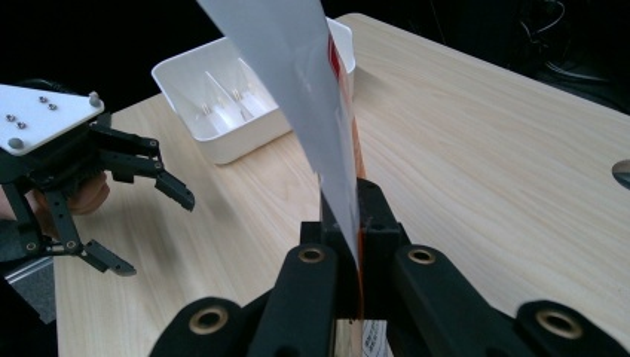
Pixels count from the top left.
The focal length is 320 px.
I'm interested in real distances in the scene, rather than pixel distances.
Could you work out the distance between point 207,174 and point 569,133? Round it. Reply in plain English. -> The distance from point 207,174 to point 569,133 is 16 in.
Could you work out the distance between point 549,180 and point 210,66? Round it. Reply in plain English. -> The distance from point 549,180 to point 210,66 is 17 in.
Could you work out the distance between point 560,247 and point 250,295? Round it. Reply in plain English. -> The distance from point 560,247 to point 250,295 is 10 in.
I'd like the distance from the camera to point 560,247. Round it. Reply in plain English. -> The camera sees point 560,247 at a depth of 11 in.
